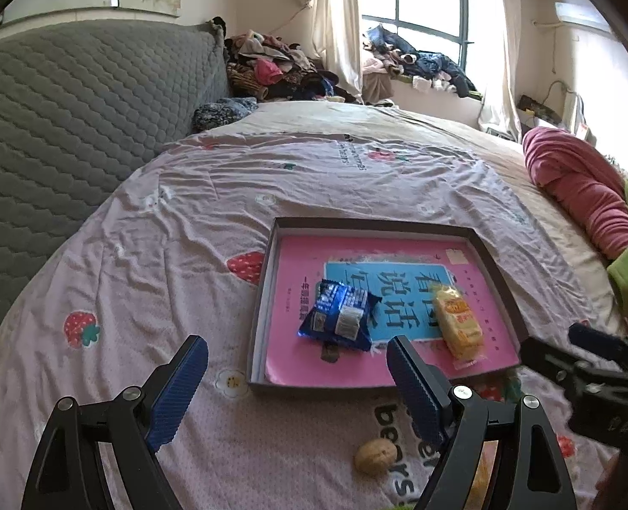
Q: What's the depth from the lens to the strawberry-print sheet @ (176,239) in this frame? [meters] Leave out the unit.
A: 0.353
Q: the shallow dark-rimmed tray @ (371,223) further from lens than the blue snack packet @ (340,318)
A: Yes.
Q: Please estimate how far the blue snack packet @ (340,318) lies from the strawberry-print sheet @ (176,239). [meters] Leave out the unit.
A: 0.269
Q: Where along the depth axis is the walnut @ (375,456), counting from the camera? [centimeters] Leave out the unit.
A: 15.3
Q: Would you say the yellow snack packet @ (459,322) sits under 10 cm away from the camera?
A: No.
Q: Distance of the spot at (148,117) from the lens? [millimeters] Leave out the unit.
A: 646
